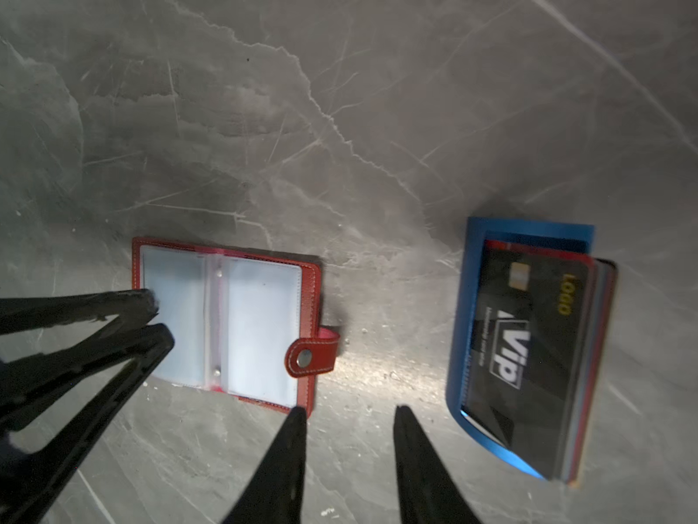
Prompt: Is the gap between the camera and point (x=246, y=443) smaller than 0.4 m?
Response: Yes.

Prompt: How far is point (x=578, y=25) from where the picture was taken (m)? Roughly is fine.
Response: 0.15 m.

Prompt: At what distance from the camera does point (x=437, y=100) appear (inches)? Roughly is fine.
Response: 7 in.

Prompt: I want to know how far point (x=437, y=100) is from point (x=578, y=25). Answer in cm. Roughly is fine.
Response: 7 cm.

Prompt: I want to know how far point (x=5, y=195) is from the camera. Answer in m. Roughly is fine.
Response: 0.27 m.

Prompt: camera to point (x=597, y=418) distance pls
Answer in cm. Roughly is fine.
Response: 17 cm.

